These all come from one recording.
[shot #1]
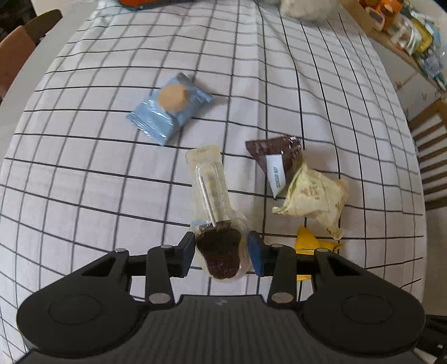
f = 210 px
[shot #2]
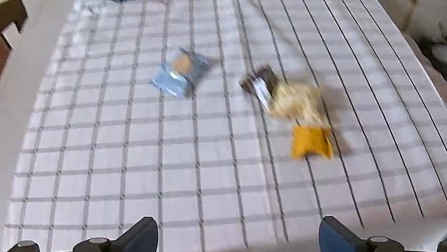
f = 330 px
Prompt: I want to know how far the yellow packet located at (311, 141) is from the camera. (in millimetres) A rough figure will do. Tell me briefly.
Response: Maybe 415 mm.

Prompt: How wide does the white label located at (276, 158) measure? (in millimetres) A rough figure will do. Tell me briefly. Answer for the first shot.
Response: Close to 18 mm.

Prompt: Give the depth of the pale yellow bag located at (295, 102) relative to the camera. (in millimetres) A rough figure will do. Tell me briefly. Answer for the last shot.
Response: Around 426 mm.

